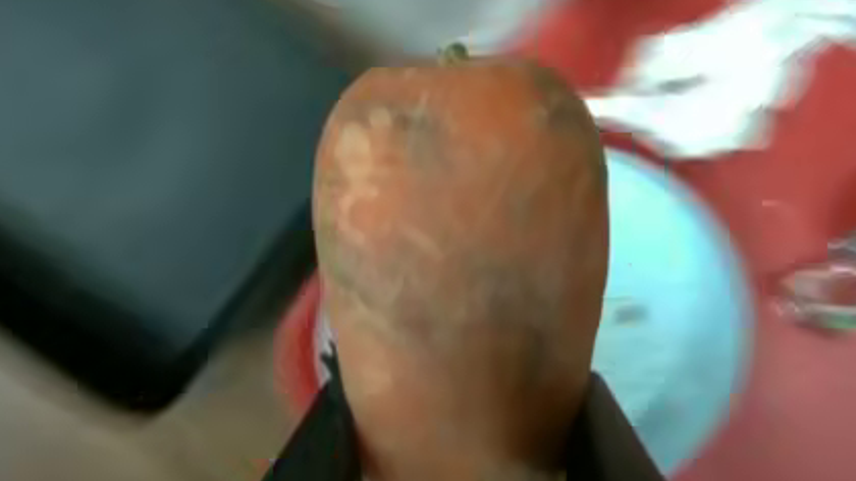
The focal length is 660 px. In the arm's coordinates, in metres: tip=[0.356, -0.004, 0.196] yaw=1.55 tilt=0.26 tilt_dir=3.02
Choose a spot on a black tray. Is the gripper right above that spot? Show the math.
Black tray: pixel (3, 113)
Going straight down, the gripper lands at: (463, 409)
Gap right in the image ≈ -0.198 m
Gap up in the image ≈ 0.020 m
Image right, in the arm's axes = (cos(yaw), sin(yaw)) = (cos(1.55), sin(1.55)) = (0.021, 1.000)
Image up, in the arm's axes = (-sin(yaw), cos(yaw)) = (-1.000, 0.021)
Move = gap right · image right + gap up · image up = -0.198 · (0.021, 1.000) + 0.020 · (-1.000, 0.021) = (-0.024, -0.198) m
New position = tip + move = (0.356, -0.004) + (-0.024, -0.198) = (0.332, -0.202) m
Distance to move = √((-0.024)² + (-0.198)²) = 0.199 m
Lined up (within 0.02 m)? 0.199 ≥ 0.02, so no
